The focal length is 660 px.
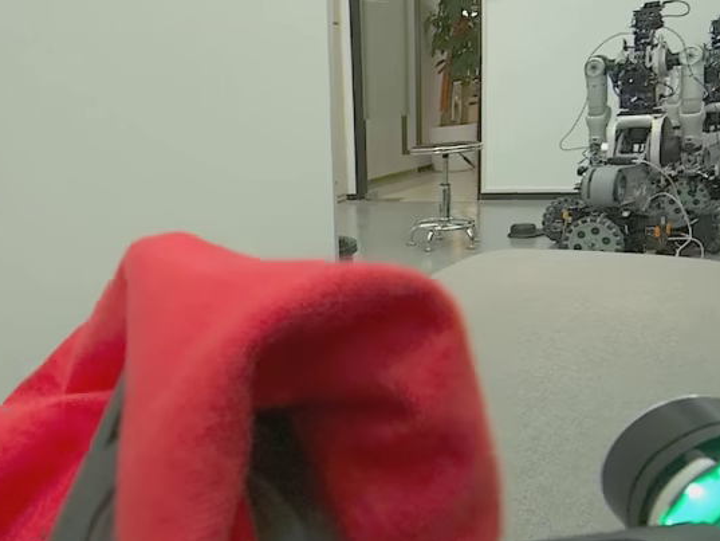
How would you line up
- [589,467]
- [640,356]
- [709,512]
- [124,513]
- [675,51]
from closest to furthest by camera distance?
[124,513], [709,512], [589,467], [640,356], [675,51]

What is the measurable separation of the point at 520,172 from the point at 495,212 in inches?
15.31

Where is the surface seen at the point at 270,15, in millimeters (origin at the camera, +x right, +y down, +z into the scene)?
(-175, -502, 1320)

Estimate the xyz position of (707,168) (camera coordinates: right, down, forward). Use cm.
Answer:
(142.0, -42.2, 324.7)

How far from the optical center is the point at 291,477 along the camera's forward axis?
77 mm

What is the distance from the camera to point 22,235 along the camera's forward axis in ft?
2.740

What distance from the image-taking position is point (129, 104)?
3.293ft

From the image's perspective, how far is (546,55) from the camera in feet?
13.936

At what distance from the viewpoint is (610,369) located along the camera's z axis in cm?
75.8

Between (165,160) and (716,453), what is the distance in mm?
1025

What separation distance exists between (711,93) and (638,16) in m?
0.721

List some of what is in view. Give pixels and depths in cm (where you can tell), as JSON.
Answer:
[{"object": "seat", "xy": [602, 318], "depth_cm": 93.5}, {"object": "clothing", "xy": [283, 347]}]

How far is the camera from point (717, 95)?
3.548m

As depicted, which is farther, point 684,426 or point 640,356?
point 640,356

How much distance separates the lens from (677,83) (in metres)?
3.119

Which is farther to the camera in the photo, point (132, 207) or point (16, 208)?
point (132, 207)

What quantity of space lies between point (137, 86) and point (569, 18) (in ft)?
11.872

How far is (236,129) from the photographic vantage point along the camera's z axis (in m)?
1.250
